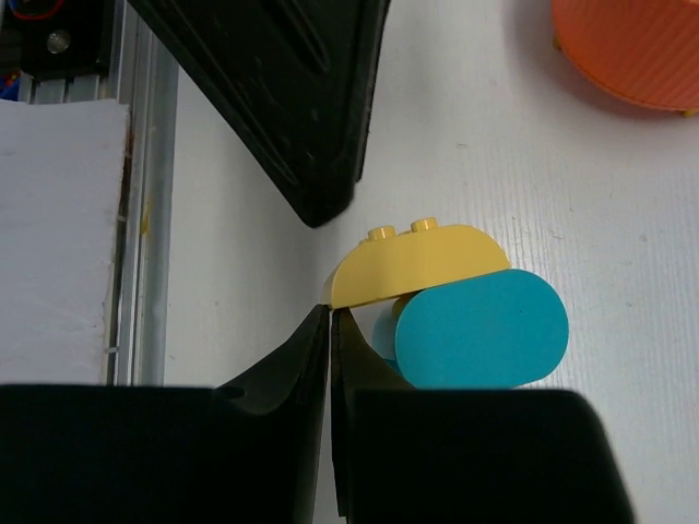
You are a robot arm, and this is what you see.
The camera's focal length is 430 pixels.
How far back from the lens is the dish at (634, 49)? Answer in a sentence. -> The z-distance from the camera to the dish at (634, 49) is 21.1 cm.
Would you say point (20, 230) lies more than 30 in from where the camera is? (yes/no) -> No.
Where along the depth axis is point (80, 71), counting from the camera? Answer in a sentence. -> The camera is separated from point (80, 71) by 33.0 cm.
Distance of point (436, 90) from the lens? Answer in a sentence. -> From the lens, point (436, 90) is about 28.7 cm away.
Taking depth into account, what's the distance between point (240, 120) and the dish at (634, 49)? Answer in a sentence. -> The straight-line distance between point (240, 120) and the dish at (634, 49) is 21.7 cm.
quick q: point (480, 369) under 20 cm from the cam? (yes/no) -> Yes.
